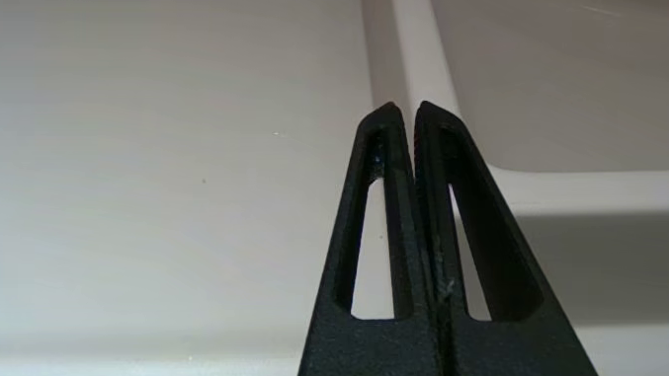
Prompt: I want to know how far the counter located at (114, 87) is from the camera. Measure in cm. Roughly is fine. Use a full sentence.
Response: The image puts the counter located at (114, 87) at a depth of 31 cm.

Prompt: I want to know how far the point at (291, 6) is from the camera. Measure in cm. Roughly is fine. Use a full sentence.
Response: The image puts the point at (291, 6) at a depth of 36 cm.

Prompt: I want to know how far the point at (67, 50) is from the camera. Measure in cm. Roughly is fine. Use a full sentence.
Response: The image puts the point at (67, 50) at a depth of 33 cm.

Prompt: I want to know how far the point at (609, 300) is from the camera. Measure in cm. Roughly is fine. Use a full sentence.
Response: The image puts the point at (609, 300) at a depth of 20 cm.

Prompt: I want to know how far the point at (589, 253) is from the camera. Measure in cm. Roughly is fine. Use a full sentence.
Response: The image puts the point at (589, 253) at a depth of 19 cm.

Prompt: I want to know how far the point at (220, 304) is from the camera. Measure in cm. Roughly is fine. Use a full sentence.
Response: The image puts the point at (220, 304) at a depth of 22 cm.

